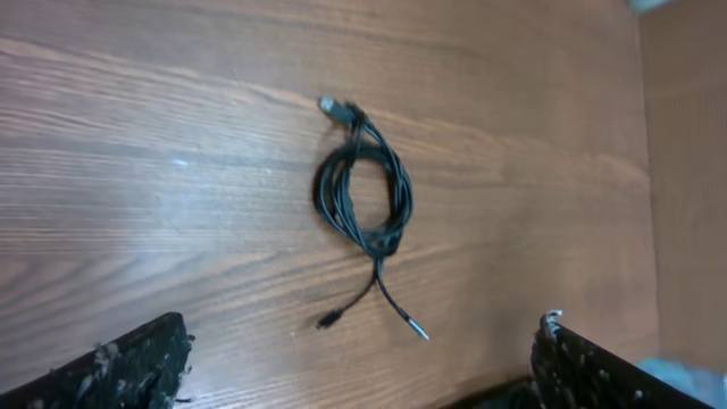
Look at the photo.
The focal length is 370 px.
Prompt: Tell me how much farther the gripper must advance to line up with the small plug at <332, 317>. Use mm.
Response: Approximately 226 mm.

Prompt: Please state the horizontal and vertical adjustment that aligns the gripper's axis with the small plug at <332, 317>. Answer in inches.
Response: 1.3 in left / 8.1 in down.

